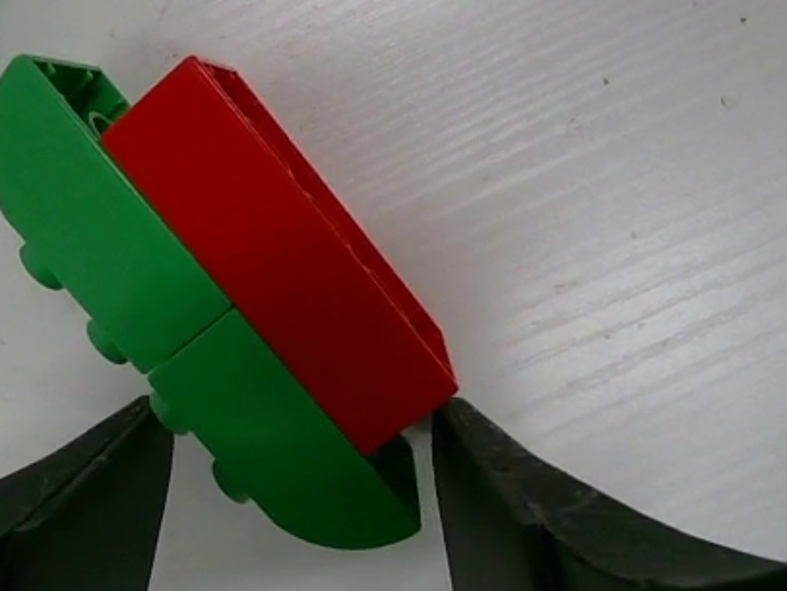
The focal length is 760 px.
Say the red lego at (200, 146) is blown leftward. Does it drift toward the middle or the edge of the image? The edge.
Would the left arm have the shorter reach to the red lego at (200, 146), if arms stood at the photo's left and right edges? Yes.
